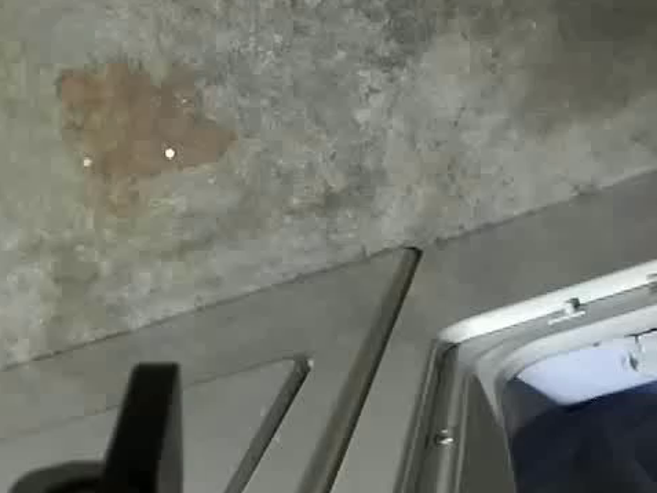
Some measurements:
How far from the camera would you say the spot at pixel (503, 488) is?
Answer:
0.64 meters.
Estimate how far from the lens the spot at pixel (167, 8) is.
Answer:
1.30 meters.
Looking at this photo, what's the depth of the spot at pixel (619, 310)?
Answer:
0.86 meters.
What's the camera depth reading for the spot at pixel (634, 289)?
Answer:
0.88 meters.
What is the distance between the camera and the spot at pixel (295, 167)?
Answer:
1.32 meters.
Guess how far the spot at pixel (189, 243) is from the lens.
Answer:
1.36 meters.
